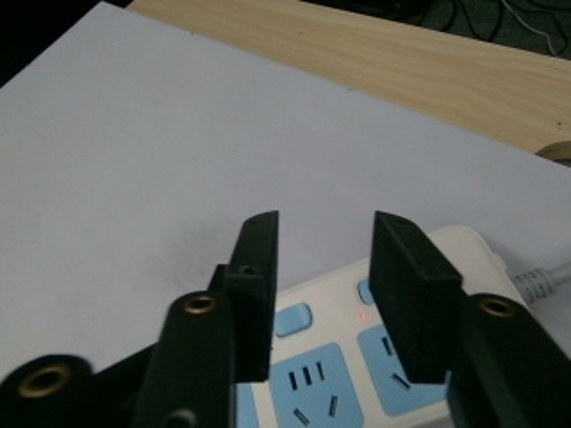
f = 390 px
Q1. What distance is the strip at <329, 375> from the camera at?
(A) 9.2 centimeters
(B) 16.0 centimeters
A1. B

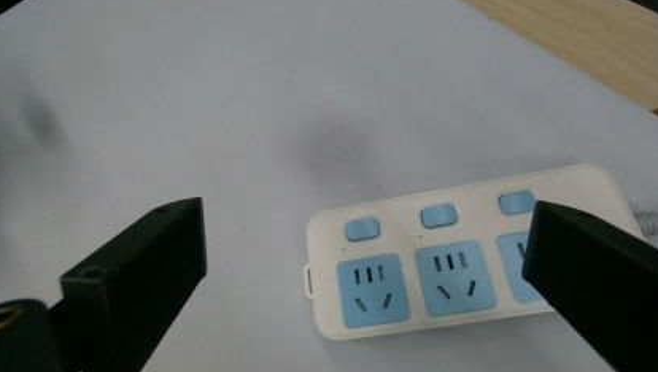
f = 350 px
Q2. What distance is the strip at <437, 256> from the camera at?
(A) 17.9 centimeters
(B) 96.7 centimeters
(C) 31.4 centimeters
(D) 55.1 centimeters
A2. A

